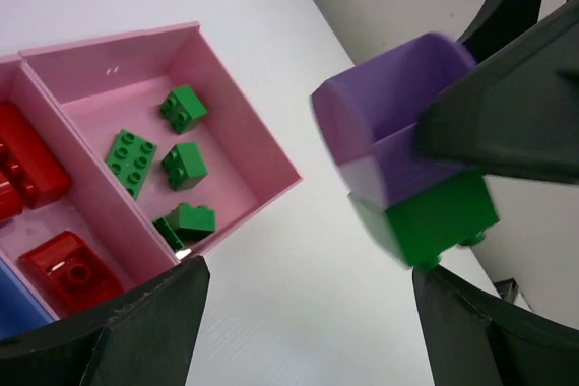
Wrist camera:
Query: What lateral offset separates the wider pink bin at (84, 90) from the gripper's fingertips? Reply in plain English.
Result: Roughly 18.7 centimetres left.
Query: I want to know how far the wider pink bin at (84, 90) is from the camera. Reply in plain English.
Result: 31.9 centimetres, roughly.
